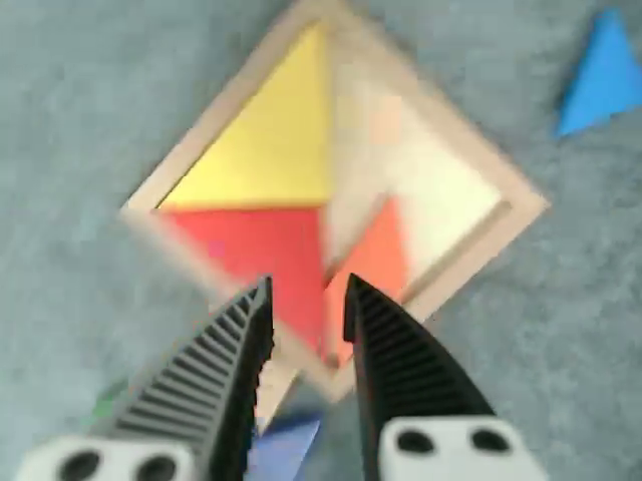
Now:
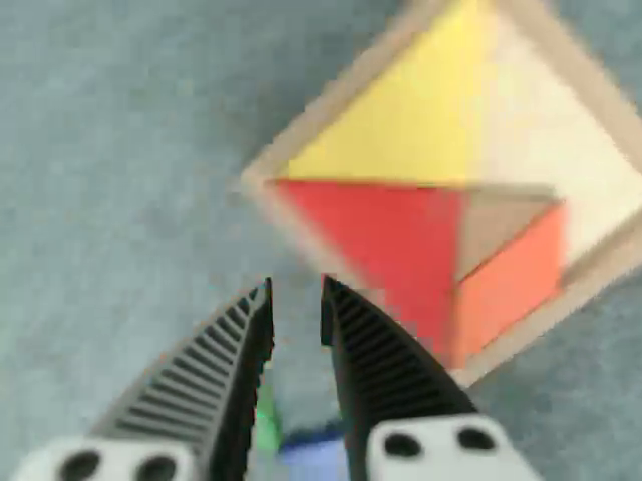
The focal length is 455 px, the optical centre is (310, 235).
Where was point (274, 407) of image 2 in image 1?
hidden
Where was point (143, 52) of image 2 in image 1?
[29, 98]
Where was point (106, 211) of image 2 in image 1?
[15, 245]
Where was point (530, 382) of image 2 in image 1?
hidden
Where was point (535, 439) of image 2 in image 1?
hidden
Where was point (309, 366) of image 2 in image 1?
hidden
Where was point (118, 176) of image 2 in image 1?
[21, 212]
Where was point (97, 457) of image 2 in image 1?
on the gripper
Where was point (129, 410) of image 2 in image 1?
on the gripper
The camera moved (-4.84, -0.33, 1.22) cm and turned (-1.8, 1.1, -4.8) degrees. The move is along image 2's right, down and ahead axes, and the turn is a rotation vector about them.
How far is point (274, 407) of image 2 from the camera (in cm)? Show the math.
Same point in image 1: hidden, so can't triangulate
Estimated depth ≈ 19.3 cm
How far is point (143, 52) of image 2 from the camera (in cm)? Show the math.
Same point in image 1: (29, 98)
Lens distortion: small
With the camera's turn undone = (29, 98) rotated by (1.8, -1.1, 4.8) degrees = (27, 56)
Shift in x = 27 - 143 = -116 px
Pixels from centre = 27 - 310 = -283 px
Depth = (focal length * move right - pixels from centre * move ahead) / shift = (455 * (-4.84) - (-283) * 1.22) / (-116) = (-2202.2 - (-345.26)) / (-116) = -1856.94 / (-116) = 16.0 cm
